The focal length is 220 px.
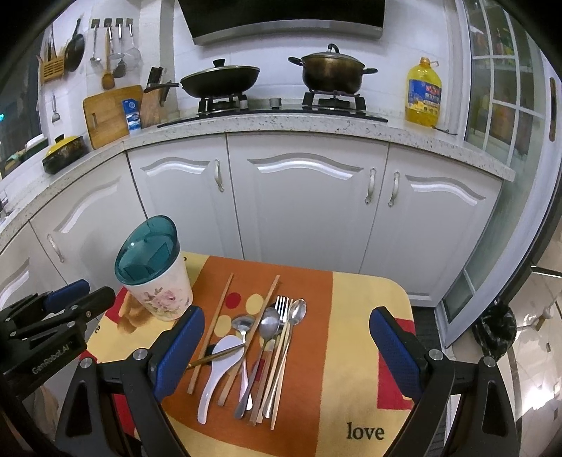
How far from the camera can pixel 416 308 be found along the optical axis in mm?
930

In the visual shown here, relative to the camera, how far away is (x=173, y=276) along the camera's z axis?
0.288 metres

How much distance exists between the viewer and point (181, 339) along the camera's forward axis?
3.23 inches

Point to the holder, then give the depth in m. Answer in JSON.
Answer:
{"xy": [155, 274], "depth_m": 0.260}

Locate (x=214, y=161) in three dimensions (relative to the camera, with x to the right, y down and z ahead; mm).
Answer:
(-210, -269, 599)

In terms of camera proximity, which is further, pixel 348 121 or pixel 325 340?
pixel 348 121

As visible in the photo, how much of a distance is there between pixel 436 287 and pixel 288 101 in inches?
43.52

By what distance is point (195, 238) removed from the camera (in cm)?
84.1

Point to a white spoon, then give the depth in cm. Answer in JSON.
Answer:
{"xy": [218, 376], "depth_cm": 25.3}

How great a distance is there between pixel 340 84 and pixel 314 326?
2.406 ft

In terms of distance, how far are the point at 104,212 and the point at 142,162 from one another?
0.233 m

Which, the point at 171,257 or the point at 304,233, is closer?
the point at 171,257

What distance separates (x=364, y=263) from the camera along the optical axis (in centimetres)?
74.0

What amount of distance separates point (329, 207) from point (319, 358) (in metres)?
0.453

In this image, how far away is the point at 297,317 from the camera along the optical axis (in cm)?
33.5

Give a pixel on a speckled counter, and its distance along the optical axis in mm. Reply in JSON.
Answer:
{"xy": [281, 128], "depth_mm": 482}

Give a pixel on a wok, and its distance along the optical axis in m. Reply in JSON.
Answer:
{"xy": [220, 81], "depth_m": 0.581}

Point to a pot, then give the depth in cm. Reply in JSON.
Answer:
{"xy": [332, 74], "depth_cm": 53.3}

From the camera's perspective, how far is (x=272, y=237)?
0.751m

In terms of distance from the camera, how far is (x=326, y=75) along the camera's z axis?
0.541 meters

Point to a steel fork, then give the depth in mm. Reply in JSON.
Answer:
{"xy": [283, 309], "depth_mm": 345}

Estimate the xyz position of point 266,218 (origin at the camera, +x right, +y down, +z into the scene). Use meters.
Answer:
(-0.054, -0.103, 0.704)
